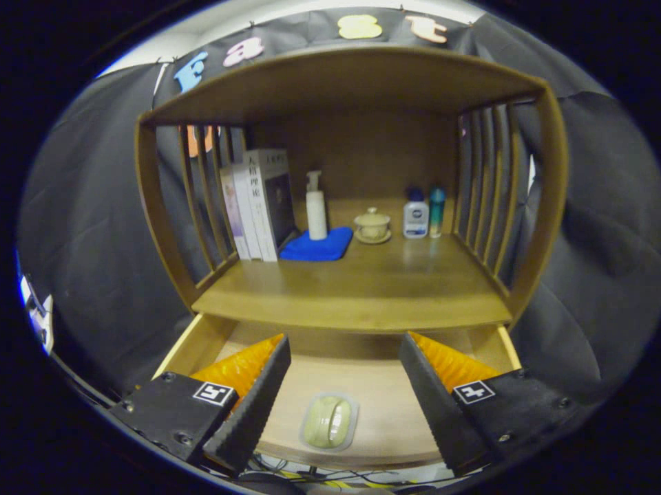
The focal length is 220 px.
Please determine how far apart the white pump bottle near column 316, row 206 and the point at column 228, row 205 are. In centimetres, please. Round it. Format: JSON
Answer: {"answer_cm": 21}
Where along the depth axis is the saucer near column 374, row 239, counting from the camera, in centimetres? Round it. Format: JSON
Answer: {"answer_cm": 51}
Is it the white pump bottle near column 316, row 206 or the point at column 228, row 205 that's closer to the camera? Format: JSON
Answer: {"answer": "point at column 228, row 205"}
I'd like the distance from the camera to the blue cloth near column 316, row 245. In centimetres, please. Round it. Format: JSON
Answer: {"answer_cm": 50}
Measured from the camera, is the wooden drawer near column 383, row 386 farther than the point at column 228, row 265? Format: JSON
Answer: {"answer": false}
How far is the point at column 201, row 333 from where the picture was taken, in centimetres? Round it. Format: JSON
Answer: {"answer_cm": 32}
